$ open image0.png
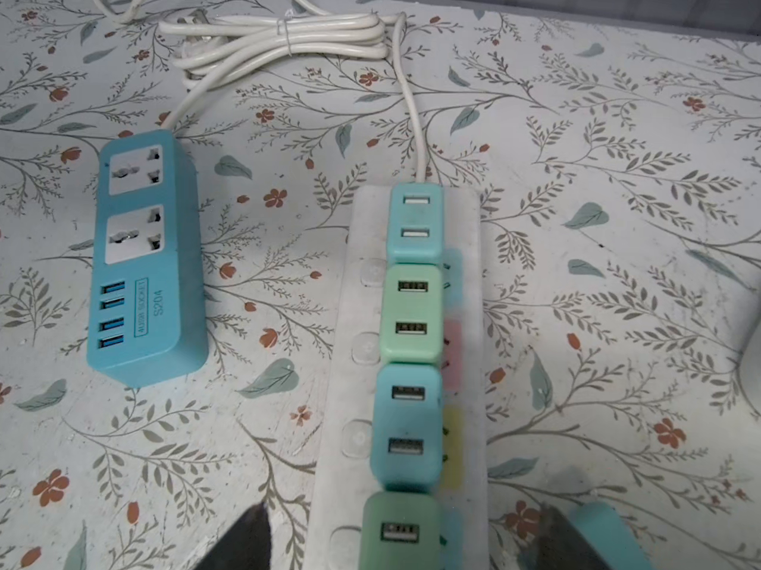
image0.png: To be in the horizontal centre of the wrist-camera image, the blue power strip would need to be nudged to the right.
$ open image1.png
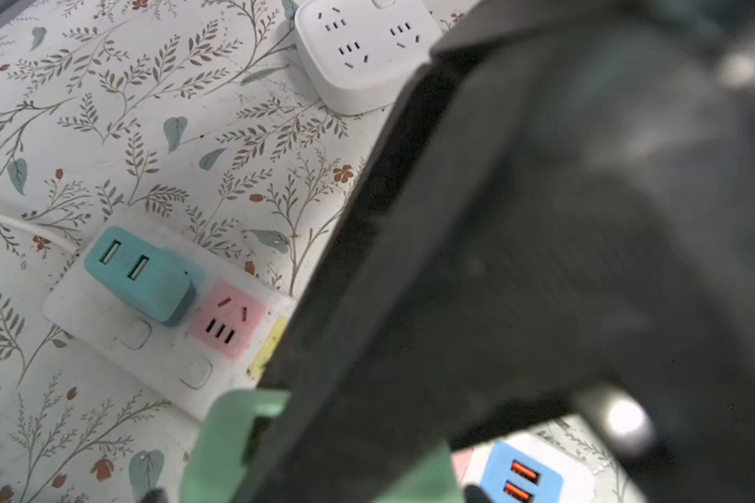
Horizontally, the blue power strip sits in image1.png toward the right.
